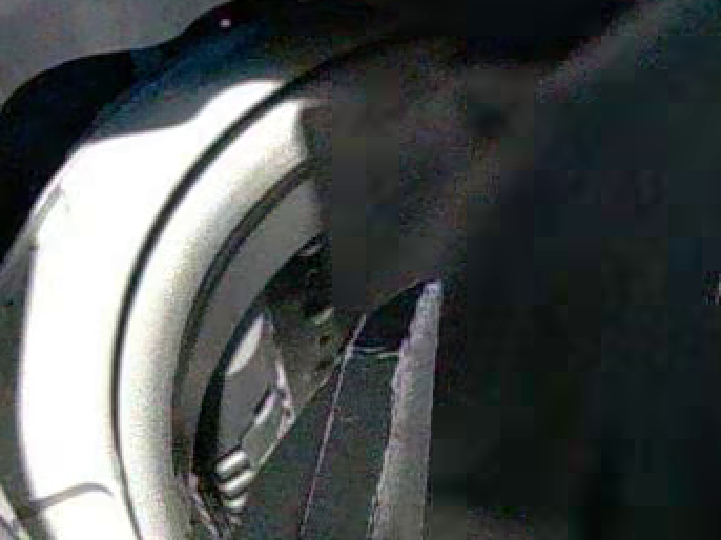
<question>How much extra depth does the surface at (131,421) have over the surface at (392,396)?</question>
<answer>24.7 cm</answer>
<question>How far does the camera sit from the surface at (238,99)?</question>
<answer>39.1 cm</answer>
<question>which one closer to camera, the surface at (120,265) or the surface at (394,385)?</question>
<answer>The surface at (394,385)</answer>
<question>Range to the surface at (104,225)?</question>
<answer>35.4 cm</answer>
